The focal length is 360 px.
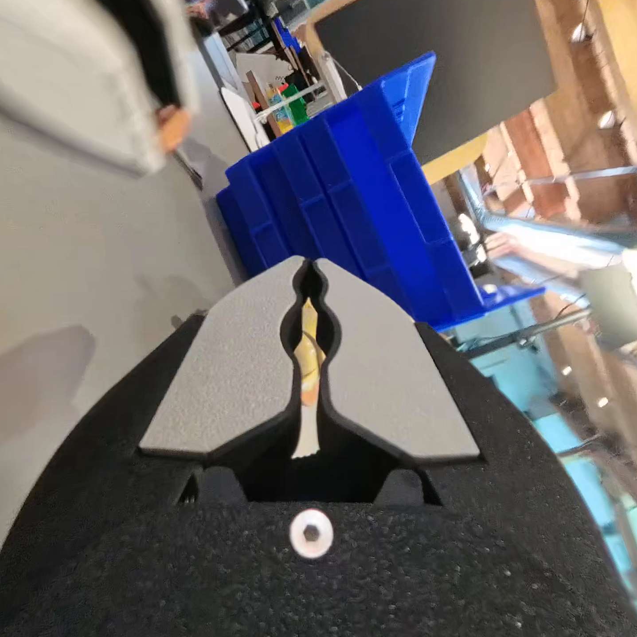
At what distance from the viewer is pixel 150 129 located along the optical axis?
62 mm

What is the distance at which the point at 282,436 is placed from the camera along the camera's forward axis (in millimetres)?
73

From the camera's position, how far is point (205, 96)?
0.420m

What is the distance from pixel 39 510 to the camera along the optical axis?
2.25 inches

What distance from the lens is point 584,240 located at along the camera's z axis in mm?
3471

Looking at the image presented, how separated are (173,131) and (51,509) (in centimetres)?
7.2

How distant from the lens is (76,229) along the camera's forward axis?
169 mm

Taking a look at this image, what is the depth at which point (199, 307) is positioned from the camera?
245mm

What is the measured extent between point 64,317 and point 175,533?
133mm

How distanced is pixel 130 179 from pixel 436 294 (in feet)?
0.777

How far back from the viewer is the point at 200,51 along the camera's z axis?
47.7 cm

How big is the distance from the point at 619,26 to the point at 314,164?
382.5 centimetres

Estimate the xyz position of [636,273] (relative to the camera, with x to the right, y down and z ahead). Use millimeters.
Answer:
(583, -89, 664)

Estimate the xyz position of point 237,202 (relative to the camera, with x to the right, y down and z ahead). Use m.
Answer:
(-0.077, -0.111, 0.323)

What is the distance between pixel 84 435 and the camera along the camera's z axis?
0.067 m

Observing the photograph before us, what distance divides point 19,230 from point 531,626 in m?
0.192

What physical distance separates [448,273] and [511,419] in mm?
221

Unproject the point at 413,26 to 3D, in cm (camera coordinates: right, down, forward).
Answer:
(15.8, -49.3, 55.6)
